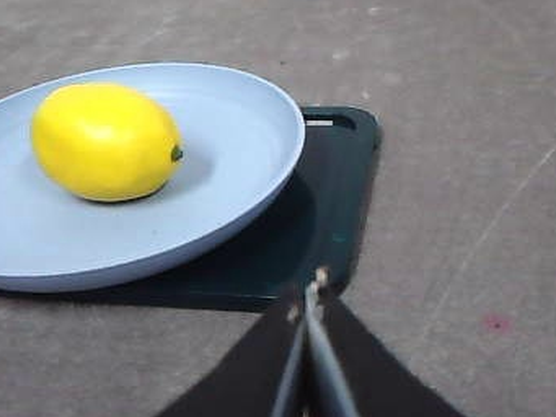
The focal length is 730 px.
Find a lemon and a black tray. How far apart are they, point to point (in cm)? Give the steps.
Lemon: pixel (106, 140), depth: about 33.7 cm
Black tray: pixel (310, 228), depth: about 34.2 cm
Difference across the image: about 10.2 cm
Depth difference = 34.2 - 33.7 = 0.5 cm
Distance = sqrt(difference across the image^2 + depth difference^2) = sqrt(10.2^2 + 0.5^2) = 10.2 cm
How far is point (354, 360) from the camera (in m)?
0.100
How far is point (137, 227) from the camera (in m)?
0.348
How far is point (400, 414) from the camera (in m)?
0.086
